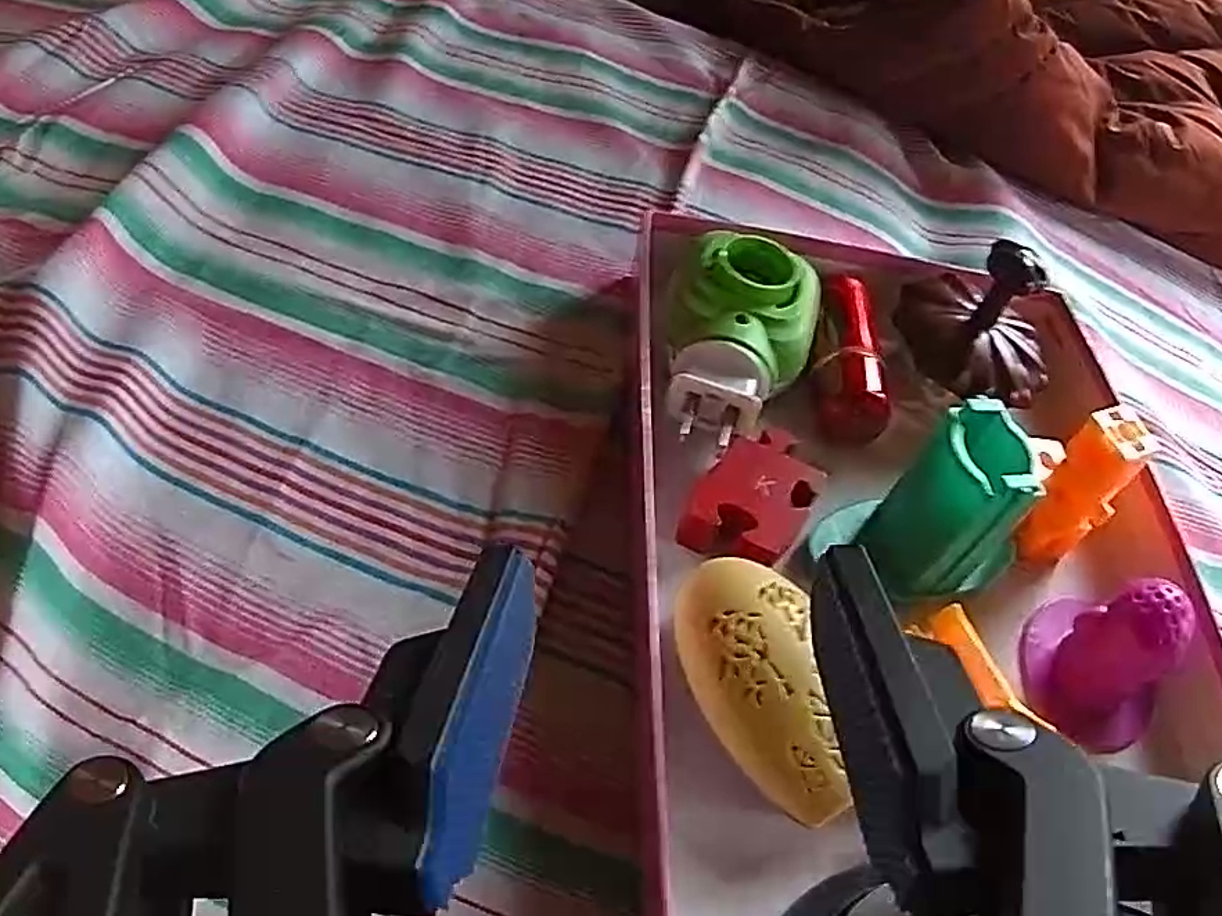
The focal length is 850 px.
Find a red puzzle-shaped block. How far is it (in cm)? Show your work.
Position in the image: (755, 498)
Endpoints: (704, 475), (805, 522)
Span in pixels = sqrt((805 - 704)^2 + (522 - 475)^2) = 111 px
True span ≈ 3.3 cm
Distance from the camera = focal length * true span / span in pixels = 850 * 3.3 / 111 = 25.3 cm
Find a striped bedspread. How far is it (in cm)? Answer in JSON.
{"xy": [186, 261], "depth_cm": 27.4}
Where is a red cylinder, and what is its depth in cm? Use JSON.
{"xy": [847, 360], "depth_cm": 28.2}
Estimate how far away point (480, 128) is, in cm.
37.2
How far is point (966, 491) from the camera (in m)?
0.21
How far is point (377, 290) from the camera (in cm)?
29.0
